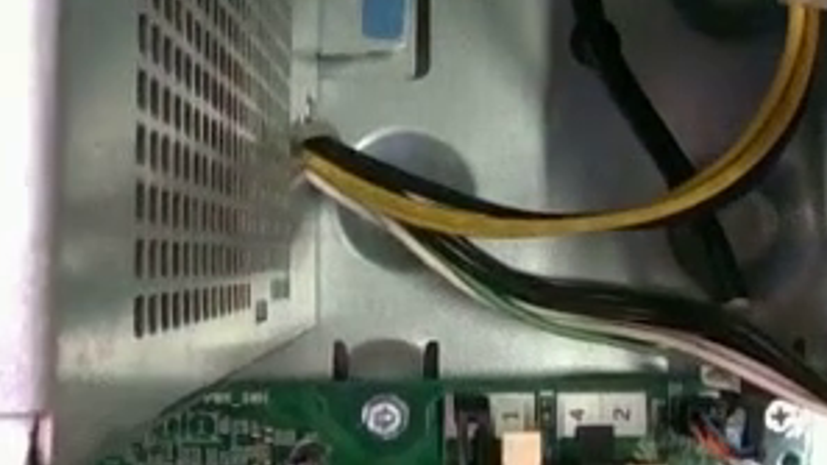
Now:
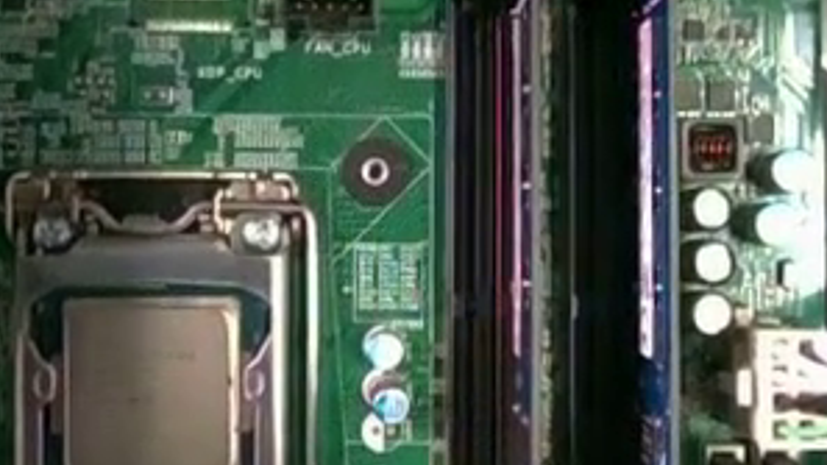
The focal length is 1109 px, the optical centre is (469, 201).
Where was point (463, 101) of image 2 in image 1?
out of view
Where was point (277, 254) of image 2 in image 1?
out of view
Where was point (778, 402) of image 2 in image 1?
out of view
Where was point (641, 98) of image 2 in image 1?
out of view
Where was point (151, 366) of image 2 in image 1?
out of view
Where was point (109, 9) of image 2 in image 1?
out of view
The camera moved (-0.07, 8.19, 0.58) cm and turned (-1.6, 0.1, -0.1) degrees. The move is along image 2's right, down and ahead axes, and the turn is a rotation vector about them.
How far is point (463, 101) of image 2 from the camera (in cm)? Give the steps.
Same point in image 1: out of view, so can't triangulate
Depth by eye ≈ 19.4 cm
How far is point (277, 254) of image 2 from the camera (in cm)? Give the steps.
Same point in image 1: out of view, so can't triangulate
Depth by eye ≈ 19.0 cm
